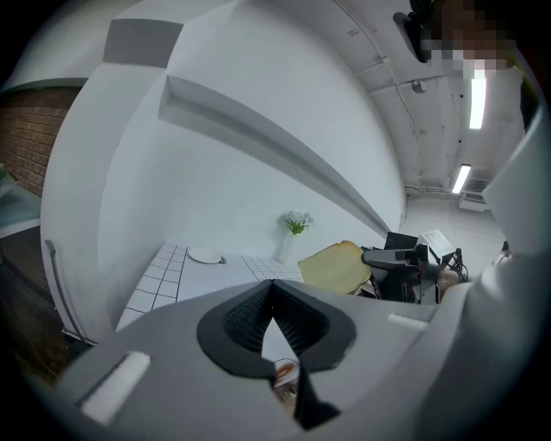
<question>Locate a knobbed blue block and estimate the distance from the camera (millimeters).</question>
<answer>I can't tell, because I don't see any knobbed blue block.</answer>
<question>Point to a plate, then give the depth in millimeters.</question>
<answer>(204,256), 538 mm</answer>
